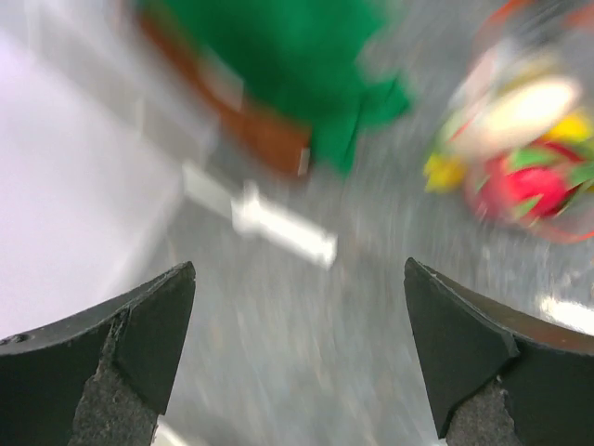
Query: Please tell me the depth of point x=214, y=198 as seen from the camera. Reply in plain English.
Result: Somewhere near 69.3cm.
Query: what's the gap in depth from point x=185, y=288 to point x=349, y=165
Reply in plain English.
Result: Point x=349, y=165 is farther by 45.7cm.
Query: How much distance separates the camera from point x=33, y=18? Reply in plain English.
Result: I'd estimate 49.0cm.
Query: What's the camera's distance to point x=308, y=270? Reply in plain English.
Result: About 55.4cm from the camera.
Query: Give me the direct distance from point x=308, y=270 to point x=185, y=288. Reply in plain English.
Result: My estimate is 42.3cm.
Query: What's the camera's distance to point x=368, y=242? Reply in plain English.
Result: 52.6cm from the camera.
